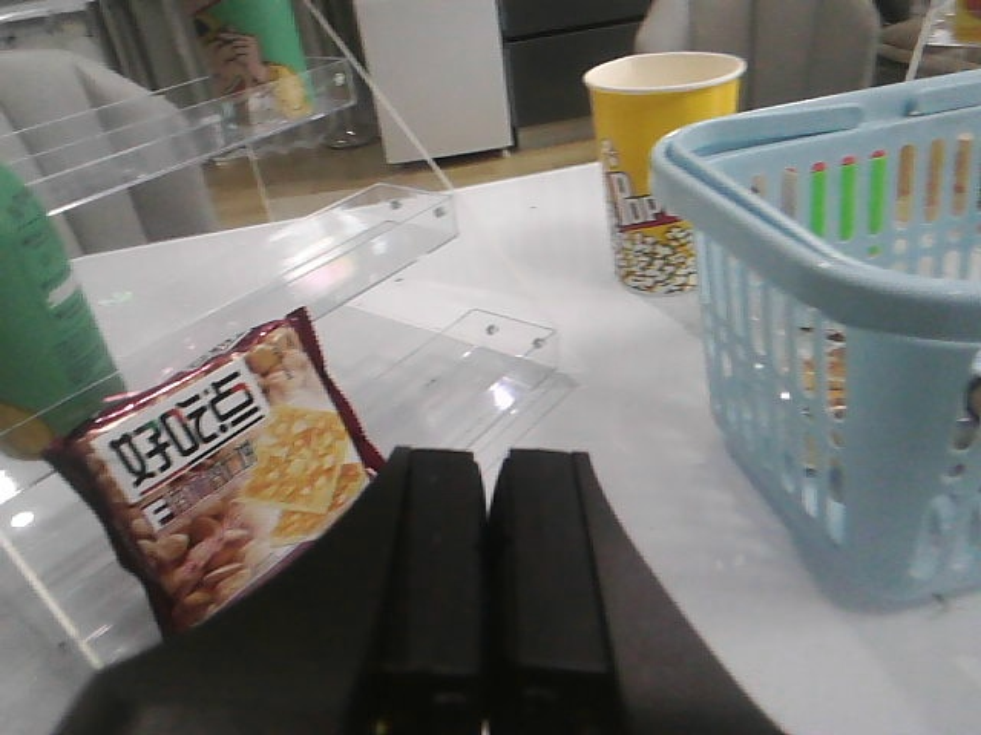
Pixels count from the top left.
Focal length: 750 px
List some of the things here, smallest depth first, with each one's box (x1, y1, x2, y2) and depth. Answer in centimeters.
green can: [0, 167, 123, 459], 35.3 cm
red snack bag: [46, 309, 383, 634], 36.5 cm
blue plastic basket: [651, 72, 981, 605], 46.2 cm
green can: [190, 0, 313, 122], 48.5 cm
yellow paper cup: [584, 52, 746, 294], 54.8 cm

